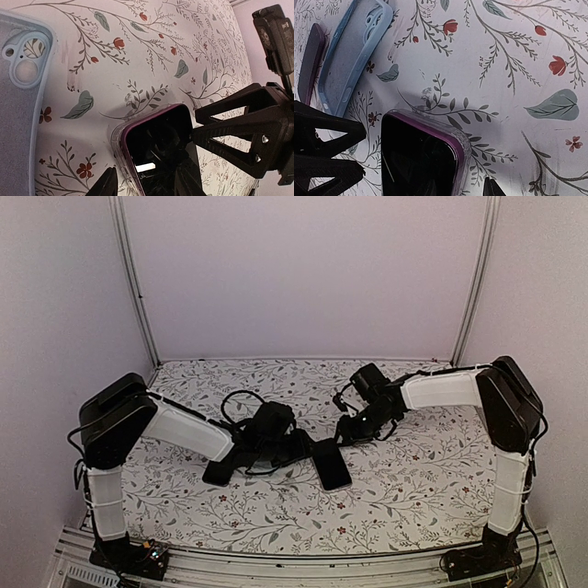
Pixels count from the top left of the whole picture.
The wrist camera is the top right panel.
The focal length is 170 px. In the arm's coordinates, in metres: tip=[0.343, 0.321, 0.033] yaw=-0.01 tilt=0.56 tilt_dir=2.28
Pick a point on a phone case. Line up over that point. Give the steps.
Phone case: pixel (352, 55)
Going straight down, the gripper lands at: (462, 182)
Error right in the image ≈ -0.126 m
Error up in the image ≈ 0.101 m
Image right, in the arm's axes = (cos(yaw), sin(yaw)) = (cos(-0.01), sin(-0.01)) = (1.000, -0.010)
Image up, in the arm's axes = (-sin(yaw), cos(yaw)) = (0.010, 1.000)
Move = error right * image right + error up * image up = -0.126 * (1.000, -0.010) + 0.101 * (0.010, 1.000) = (-0.125, 0.102) m
New position = tip + move = (0.343, 0.321) + (-0.125, 0.102) = (0.218, 0.423) m
Distance to move = sqrt((-0.125)^2 + 0.102^2) = 0.161 m
Already lined up (within 0.02 m)? 0.161 >= 0.02, so no
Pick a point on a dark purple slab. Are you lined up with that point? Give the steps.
Dark purple slab: pixel (309, 60)
Going straight down, the gripper lands at: (462, 182)
Error right in the image ≈ -0.260 m
Error up in the image ≈ 0.118 m
Image right, in the arm's axes = (cos(yaw), sin(yaw)) = (cos(-0.01), sin(-0.01)) = (1.000, -0.010)
Image up, in the arm's axes = (-sin(yaw), cos(yaw)) = (0.010, 1.000)
Move = error right * image right + error up * image up = -0.260 * (1.000, -0.010) + 0.118 * (0.010, 1.000) = (-0.259, 0.121) m
New position = tip + move = (0.343, 0.321) + (-0.259, 0.121) = (0.084, 0.442) m
Distance to move = sqrt((-0.259)^2 + 0.121^2) = 0.286 m
Lined up (within 0.02 m)? 0.286 >= 0.02, so no
